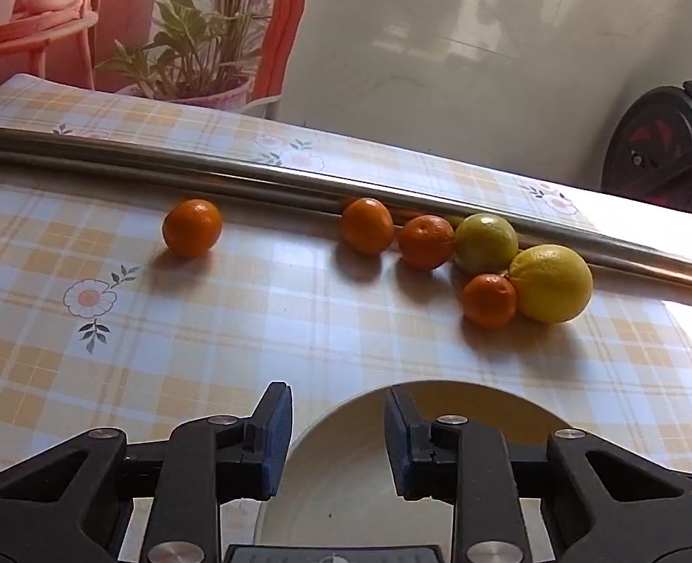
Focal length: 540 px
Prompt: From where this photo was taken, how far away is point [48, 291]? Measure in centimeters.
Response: Approx. 28.5 centimeters

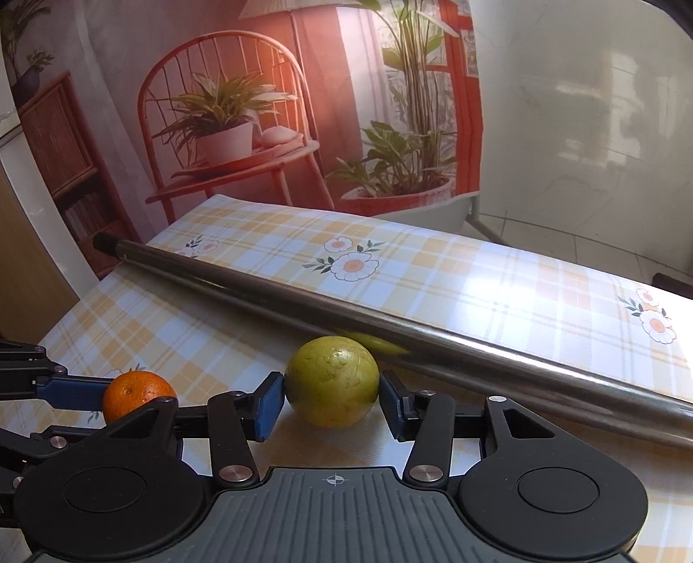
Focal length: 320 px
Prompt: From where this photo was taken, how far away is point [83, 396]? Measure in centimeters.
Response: Approx. 12.4 centimeters

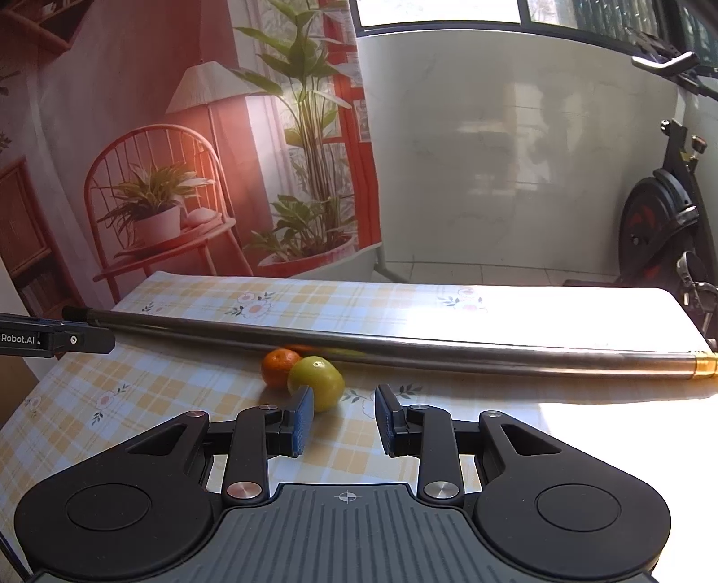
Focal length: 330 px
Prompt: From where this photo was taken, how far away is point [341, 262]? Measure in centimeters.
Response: Approx. 115.8 centimeters

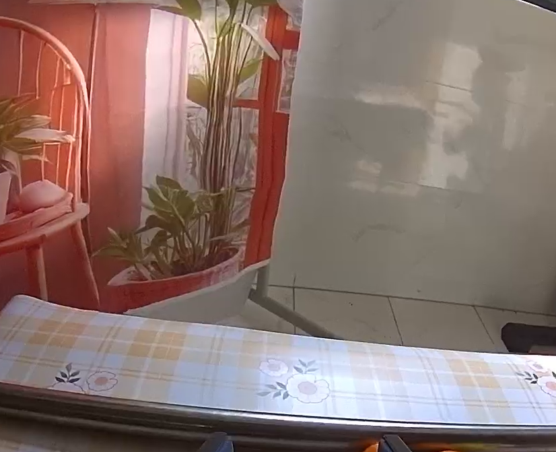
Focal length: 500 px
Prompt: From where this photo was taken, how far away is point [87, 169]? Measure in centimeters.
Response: Approx. 84.2 centimeters

